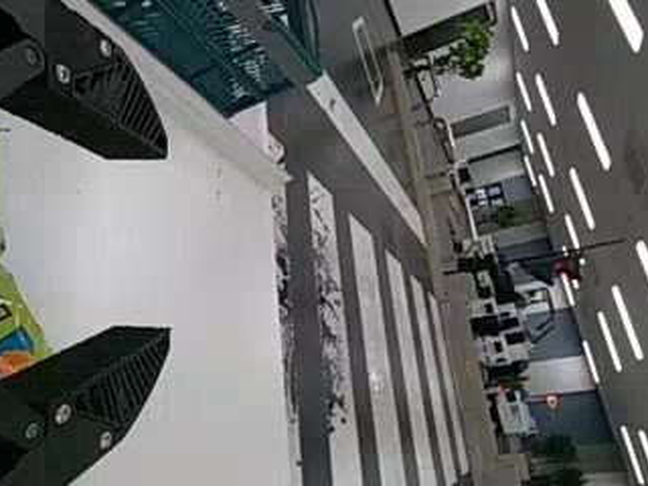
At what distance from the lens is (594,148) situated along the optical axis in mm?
6556

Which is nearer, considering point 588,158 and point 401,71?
point 588,158

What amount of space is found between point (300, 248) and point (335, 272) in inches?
19.36

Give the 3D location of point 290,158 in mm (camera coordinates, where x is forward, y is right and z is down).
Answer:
(2754, -210, -528)

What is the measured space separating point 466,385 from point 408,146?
3833 millimetres

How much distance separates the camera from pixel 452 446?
16.362ft

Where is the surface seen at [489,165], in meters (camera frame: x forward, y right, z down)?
(13.129, 4.916, -2.331)

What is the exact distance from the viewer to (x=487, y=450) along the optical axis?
603.1cm

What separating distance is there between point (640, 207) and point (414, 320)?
317.7cm

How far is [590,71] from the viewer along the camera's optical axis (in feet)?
19.05

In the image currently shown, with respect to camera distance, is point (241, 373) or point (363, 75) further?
point (363, 75)

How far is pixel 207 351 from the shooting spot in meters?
0.48

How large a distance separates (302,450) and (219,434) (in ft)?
5.76

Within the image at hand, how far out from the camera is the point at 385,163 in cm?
540.2

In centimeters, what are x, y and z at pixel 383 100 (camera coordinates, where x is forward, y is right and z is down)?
(647.8, 87.9, -210.9)

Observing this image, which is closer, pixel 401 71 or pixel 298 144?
pixel 298 144

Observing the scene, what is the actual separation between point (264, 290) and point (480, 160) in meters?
13.63

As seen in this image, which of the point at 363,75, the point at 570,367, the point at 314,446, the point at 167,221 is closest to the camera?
the point at 167,221

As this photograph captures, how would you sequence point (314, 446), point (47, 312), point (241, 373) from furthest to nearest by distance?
point (314, 446) → point (241, 373) → point (47, 312)

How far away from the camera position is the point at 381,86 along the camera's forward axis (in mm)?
6664

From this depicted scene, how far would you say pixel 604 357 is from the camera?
32.960 feet

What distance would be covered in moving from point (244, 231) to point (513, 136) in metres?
13.03

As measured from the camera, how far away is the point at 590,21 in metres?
5.33
